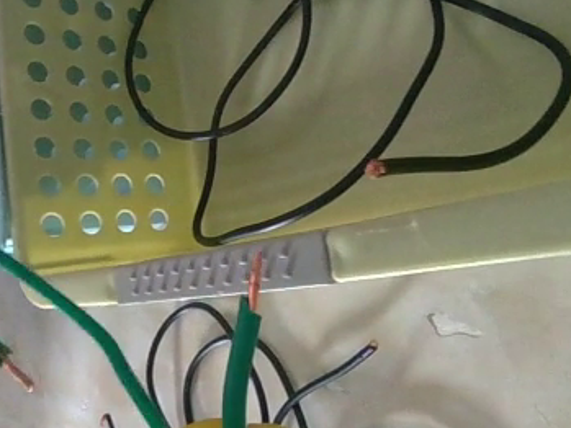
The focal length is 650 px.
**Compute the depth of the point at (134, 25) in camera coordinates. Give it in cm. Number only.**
26.9

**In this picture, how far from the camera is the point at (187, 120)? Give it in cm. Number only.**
28.0

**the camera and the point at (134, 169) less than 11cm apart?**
No

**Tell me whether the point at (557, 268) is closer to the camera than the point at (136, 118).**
Yes

